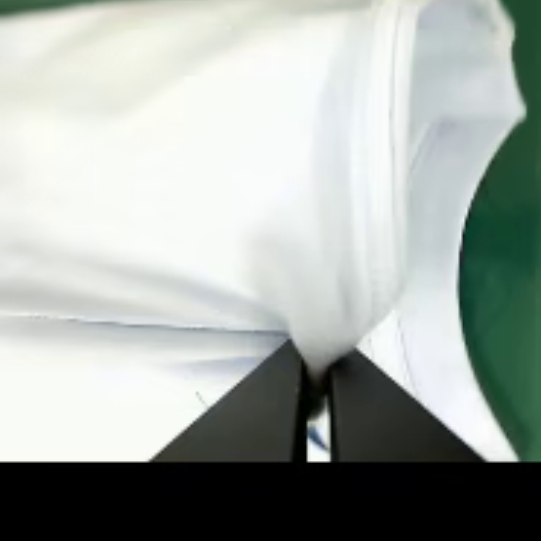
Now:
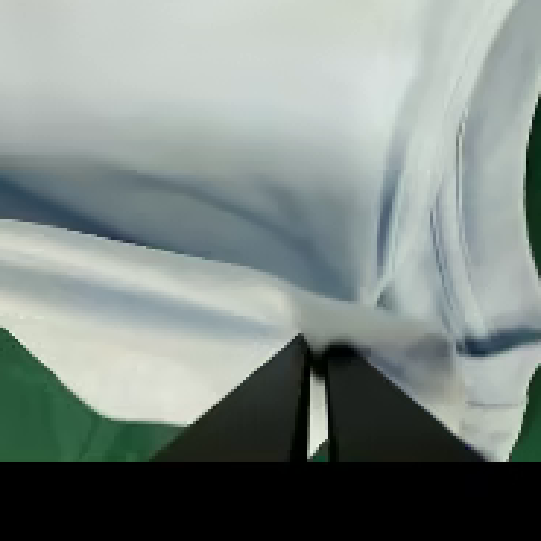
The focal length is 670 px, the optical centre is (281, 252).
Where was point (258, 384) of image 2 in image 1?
on the gripper
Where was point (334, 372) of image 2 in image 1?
on the gripper
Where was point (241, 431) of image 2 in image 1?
on the gripper
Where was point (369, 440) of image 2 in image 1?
on the gripper
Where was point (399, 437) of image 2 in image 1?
on the gripper
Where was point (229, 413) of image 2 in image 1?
on the gripper
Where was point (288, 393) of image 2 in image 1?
on the gripper
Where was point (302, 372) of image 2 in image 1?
on the gripper
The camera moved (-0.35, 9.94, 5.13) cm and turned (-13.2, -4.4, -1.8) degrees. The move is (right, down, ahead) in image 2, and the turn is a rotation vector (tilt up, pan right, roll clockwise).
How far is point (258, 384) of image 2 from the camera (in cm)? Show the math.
Match in image 1: it moves with the camera, so can't triangulate
Estimated depth ≈ 13.3 cm
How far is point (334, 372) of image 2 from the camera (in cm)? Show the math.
Match in image 1: it moves with the camera, so can't triangulate
Estimated depth ≈ 13.9 cm
